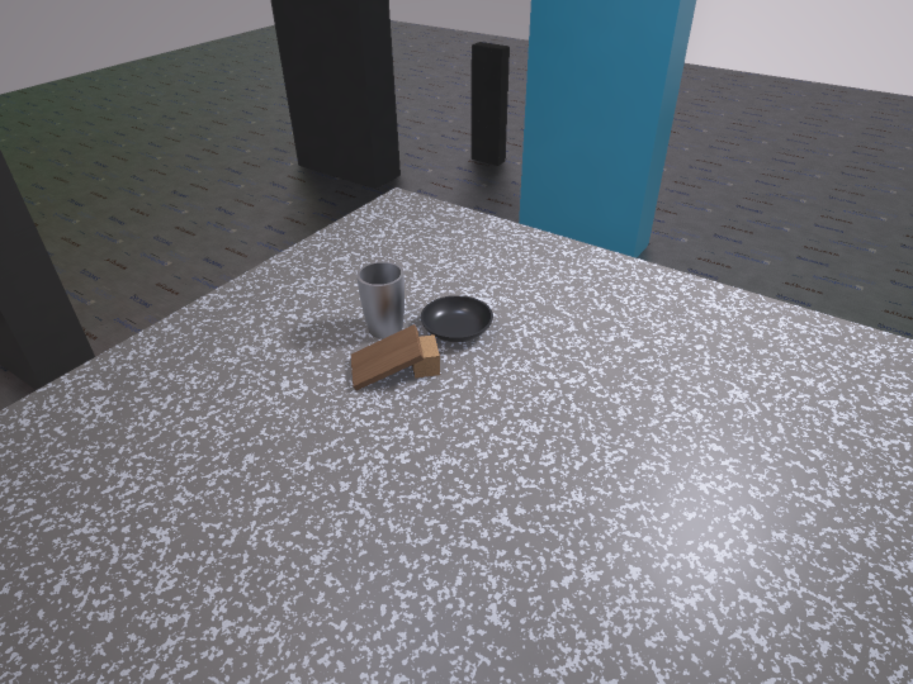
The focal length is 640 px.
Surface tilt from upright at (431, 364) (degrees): 1
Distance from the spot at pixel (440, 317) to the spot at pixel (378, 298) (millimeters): 107
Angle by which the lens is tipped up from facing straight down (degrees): 52
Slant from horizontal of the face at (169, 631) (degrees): 0
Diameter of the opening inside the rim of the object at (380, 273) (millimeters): 52
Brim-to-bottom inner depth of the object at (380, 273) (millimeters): 83
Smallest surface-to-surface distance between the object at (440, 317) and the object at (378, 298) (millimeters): 22
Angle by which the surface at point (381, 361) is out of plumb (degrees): 67
